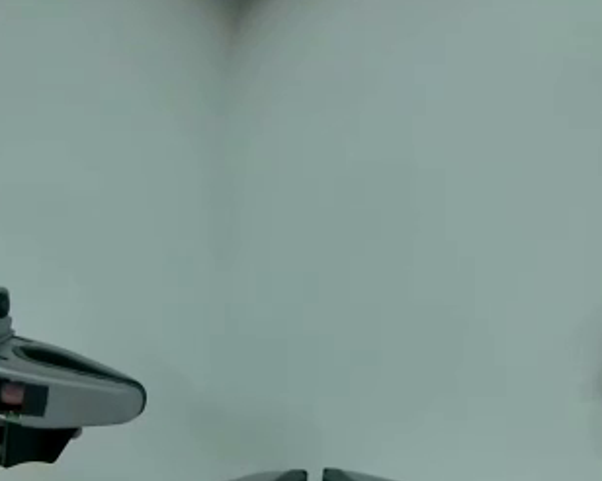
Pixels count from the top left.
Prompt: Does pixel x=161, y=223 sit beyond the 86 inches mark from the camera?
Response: No.

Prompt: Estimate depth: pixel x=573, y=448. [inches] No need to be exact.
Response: 11 inches.

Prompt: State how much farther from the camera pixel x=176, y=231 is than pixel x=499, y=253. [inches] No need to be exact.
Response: 18 inches.

